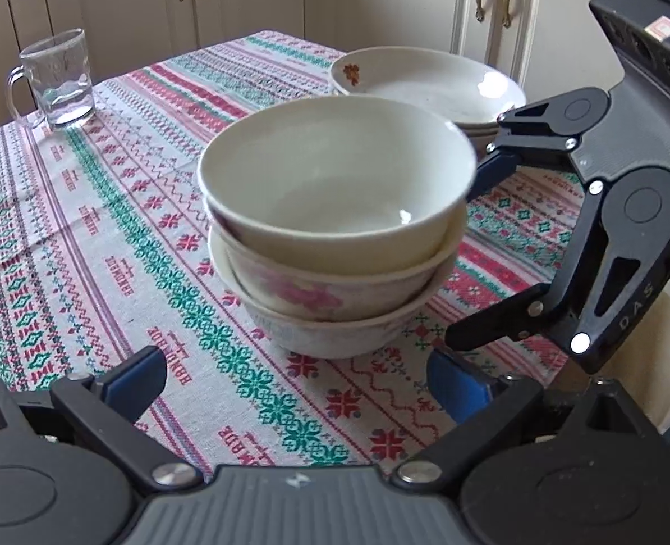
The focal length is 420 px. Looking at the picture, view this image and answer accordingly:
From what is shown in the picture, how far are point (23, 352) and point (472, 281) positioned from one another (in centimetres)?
26.9

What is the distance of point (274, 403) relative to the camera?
187 mm

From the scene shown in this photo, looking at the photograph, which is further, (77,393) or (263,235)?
(263,235)

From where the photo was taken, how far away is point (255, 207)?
19.1 centimetres

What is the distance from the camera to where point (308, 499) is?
5.3cm

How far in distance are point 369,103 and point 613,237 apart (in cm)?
13.0

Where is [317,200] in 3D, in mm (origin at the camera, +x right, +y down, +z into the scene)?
(-9, -37, 211)

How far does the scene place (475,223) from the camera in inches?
11.00

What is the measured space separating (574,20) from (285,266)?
0.85m

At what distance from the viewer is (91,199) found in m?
0.29

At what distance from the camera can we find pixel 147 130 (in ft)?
1.21

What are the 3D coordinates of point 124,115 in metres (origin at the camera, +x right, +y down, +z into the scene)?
(-0.228, -0.171, 0.393)

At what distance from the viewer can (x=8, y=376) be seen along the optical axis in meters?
0.18

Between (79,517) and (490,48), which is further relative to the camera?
(490,48)

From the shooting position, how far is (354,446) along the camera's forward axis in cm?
17.3

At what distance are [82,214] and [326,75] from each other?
12.89 inches

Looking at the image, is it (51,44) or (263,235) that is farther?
(51,44)

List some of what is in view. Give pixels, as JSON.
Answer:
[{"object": "glass mug", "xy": [58, 82]}]
